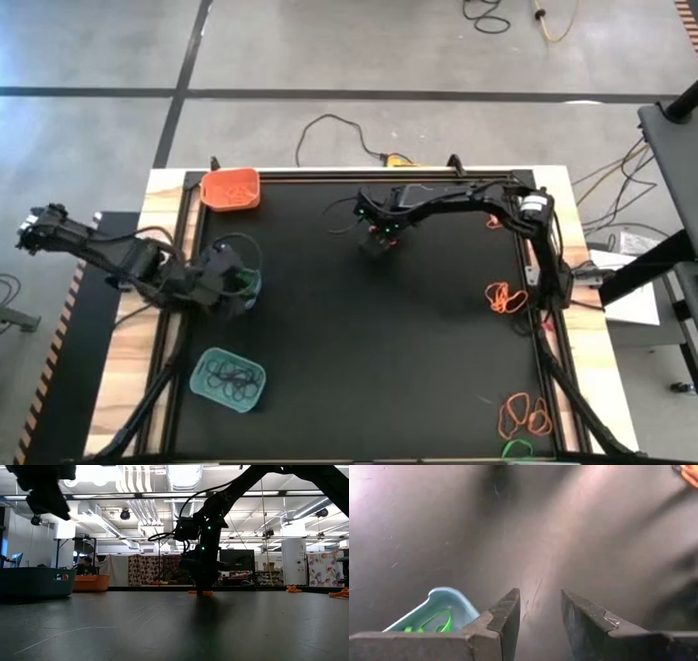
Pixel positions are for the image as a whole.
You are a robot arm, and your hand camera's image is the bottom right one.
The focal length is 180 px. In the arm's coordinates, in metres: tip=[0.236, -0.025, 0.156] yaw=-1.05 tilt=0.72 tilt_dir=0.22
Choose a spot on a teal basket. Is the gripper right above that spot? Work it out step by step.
Teal basket: at (438, 607)
Spot straight below the gripper: (504, 612)
Gap right in the picture ~ -0.087 m
Gap up in the picture ~ 0.004 m
Picture right, in the arm's axes = (cos(yaw), sin(yaw)) = (cos(-1.05), sin(-1.05)) = (0.498, -0.867)
Picture up, in the arm's axes = (-sin(yaw), cos(yaw)) = (0.867, 0.498)
Move = gap right * picture right + gap up * picture up = -0.087 * (0.498, -0.867) + 0.004 * (0.867, 0.498) = (-0.040, 0.077) m
New position = tip + move = (0.236, -0.025) + (-0.040, 0.077) = (0.196, 0.052) m
Length of the move = sqrt((-0.040)**2 + 0.077**2) = 0.087 m
Lined up (within 0.02 m)? 0.087 >= 0.02, so no
